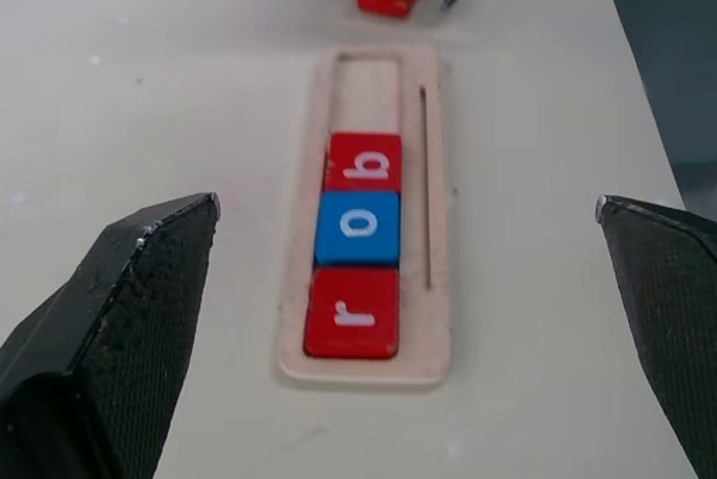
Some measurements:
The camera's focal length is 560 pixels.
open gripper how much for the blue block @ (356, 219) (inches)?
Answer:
1.2 inches
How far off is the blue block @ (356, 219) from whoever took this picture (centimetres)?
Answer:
21.2 centimetres
